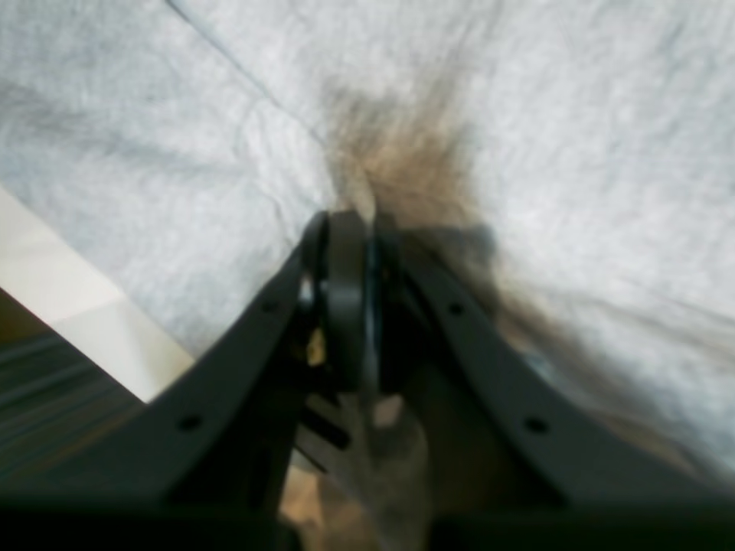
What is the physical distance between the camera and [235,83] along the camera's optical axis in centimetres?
12.5

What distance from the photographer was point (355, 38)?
11.3 centimetres

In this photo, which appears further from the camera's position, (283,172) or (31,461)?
(31,461)

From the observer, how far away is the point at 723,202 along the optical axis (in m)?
0.09

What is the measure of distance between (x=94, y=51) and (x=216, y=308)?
0.317 ft

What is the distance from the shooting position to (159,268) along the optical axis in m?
0.14

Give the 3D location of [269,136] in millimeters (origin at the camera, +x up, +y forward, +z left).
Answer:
(41, 124, 29)

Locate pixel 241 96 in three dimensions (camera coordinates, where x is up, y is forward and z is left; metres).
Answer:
(0.054, 0.125, 0.038)

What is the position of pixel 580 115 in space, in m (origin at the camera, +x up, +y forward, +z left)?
(0.037, 0.098, -0.049)

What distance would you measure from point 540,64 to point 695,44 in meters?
0.03

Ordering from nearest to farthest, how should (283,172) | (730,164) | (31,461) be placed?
(730,164), (283,172), (31,461)

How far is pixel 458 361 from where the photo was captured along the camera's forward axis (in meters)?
0.07

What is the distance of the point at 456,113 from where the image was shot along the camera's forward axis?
107mm

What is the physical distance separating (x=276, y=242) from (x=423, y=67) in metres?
0.07

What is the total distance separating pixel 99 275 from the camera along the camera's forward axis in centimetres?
16.2

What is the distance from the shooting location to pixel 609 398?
108mm

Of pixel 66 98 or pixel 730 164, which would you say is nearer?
pixel 730 164

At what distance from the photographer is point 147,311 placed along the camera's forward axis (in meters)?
0.15

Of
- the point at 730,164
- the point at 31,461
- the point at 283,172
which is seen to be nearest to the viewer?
the point at 730,164

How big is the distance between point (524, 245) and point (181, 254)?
0.350 ft
